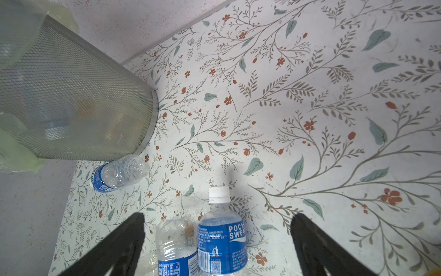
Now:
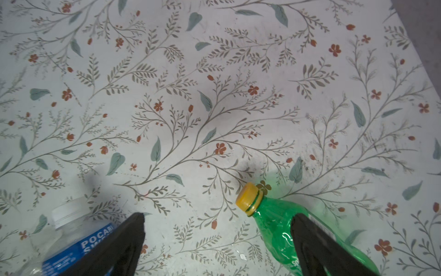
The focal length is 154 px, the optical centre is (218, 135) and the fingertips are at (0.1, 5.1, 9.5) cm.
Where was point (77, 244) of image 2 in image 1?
[226, 226]
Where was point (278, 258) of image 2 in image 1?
out of view
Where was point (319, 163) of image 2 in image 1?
out of view
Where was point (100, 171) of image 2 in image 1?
[239, 168]
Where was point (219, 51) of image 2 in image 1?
[412, 74]
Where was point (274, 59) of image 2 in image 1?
out of view
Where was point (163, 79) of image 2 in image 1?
[320, 98]
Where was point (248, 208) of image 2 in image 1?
out of view
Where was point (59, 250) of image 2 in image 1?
[212, 223]
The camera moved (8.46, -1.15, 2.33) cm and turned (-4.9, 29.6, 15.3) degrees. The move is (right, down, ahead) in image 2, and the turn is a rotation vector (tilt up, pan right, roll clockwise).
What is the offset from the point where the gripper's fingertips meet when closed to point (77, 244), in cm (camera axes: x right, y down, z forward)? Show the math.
Same point in image 1: (226, 226)
Lens distortion: small
With the camera's turn undone = (226, 226) rotated by (4.9, -29.6, -15.3) degrees = (168, 220)
Shift in x = 168 - 77 = 91 px
Pixels from centre = 168 - 218 = -50 px
Depth = (focal length × move right - pixels from centre × move ahead) / shift = (154 × 8.46 - (-50) × 2.33) / 91 = (1302.84 - (-116.5)) / 91 = 1419.34 / 91 = 15.6 cm
Right of the camera ≈ -14.3 cm
Down from the camera ≈ 10.3 cm
Offset = (right, down, depth) - fingertips = (-14.3, 10.3, 15.6) - (0.1, 5.1, 9.5) = (-14.4, 5.2, 6.1) cm
Between the fingers? no
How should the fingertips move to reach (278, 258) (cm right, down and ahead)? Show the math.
Same point in image 1: out of view, so can't triangulate
Depth by eye ≈ 16.0 cm
Right of the camera ≈ 6.2 cm
Down from the camera ≈ 11.9 cm
Offset = (right, down, depth) - fingertips = (6.2, 11.9, 16.0) - (0.1, 5.1, 9.5) = (6.1, 6.8, 6.5) cm
Between the fingers? no
